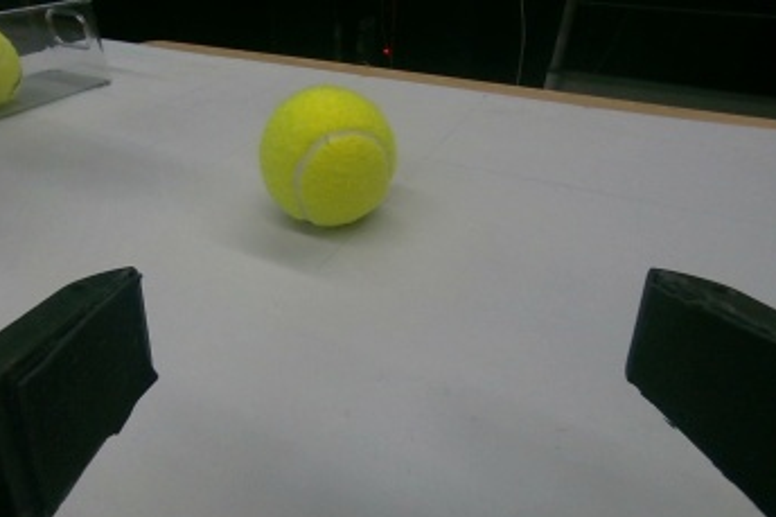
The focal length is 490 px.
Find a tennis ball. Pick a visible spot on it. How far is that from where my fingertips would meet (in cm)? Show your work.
Where the fingertips would meet: at (385, 299), depth ≈ 11.2 cm
Tennis ball: at (328, 152), depth ≈ 21.1 cm
Forward = object depth − fingertip depth = 21.1 − 11.2 = 9.9 cm
Right of the fingertips ≈ -1.7 cm
Down from the fingertips ≈ -5.7 cm
Straight-line distance = √(forward² + right² + down²) = √(9.9² + (-1.7)² + (-5.7)²) = 11.5 cm
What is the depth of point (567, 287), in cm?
21.4
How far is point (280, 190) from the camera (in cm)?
22.8
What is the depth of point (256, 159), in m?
0.321
